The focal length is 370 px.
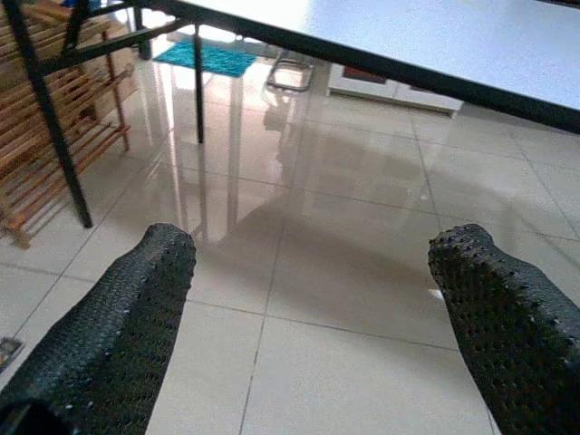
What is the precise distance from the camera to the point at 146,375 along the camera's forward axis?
7.5 cm

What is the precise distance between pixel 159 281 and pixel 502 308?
67 mm

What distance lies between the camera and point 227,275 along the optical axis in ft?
3.15

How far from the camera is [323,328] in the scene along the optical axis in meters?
0.88

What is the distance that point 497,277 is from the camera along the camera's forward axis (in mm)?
74

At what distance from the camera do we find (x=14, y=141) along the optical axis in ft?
2.82

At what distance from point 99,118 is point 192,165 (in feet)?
1.36

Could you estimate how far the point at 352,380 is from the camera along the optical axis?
797 mm

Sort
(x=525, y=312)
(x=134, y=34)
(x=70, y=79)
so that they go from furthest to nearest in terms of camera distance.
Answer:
(x=70, y=79)
(x=134, y=34)
(x=525, y=312)

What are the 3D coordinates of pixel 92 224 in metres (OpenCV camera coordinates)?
(-0.562, 0.029, 1.031)

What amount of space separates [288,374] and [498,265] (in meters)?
0.80

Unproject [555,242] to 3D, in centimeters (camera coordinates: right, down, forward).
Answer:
(86.4, 9.3, 119.3)

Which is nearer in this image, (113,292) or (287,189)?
(113,292)

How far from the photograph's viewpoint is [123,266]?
2.85 inches

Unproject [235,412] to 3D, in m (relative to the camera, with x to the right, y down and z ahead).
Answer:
(-0.113, 0.399, 0.732)

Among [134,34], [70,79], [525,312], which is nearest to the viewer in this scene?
[525,312]

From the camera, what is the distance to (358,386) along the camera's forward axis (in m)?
0.79

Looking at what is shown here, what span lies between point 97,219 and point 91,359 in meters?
1.12

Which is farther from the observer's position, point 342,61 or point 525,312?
point 342,61

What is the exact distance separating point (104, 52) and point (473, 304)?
3.267 feet

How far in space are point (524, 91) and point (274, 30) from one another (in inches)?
10.98

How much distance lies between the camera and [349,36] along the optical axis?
416mm

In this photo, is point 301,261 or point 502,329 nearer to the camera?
point 502,329
